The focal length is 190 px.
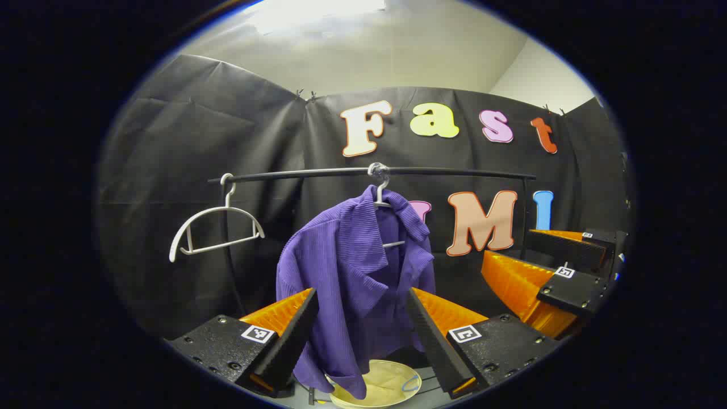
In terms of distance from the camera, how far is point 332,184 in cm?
80.7

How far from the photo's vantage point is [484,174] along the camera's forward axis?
35.5 centimetres

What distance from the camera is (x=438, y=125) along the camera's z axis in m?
0.679

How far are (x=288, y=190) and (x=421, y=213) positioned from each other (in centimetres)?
58.7

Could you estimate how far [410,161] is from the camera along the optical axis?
709 mm

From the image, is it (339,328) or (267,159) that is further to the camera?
(267,159)

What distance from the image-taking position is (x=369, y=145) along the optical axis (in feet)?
2.518

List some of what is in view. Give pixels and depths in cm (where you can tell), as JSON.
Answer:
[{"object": "empty white hanger", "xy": [216, 227]}, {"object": "pale laundry hamper", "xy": [380, 386]}, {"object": "purple shirt", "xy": [352, 272], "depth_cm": 23.9}, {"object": "rail", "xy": [369, 171], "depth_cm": 34.5}]

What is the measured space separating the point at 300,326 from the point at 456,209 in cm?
66.7

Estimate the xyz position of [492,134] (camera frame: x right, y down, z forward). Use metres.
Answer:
(0.573, -0.376, 0.606)

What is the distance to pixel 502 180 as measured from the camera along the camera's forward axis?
1.910 feet

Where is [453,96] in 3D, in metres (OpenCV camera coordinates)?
(0.442, -0.631, 0.662)

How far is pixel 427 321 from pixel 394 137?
0.787m

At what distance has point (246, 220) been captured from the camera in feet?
1.941

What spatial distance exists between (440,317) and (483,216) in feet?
2.153

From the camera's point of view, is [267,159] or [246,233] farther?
[267,159]

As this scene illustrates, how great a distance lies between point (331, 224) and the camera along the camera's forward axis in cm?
24.2

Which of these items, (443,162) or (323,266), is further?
(443,162)
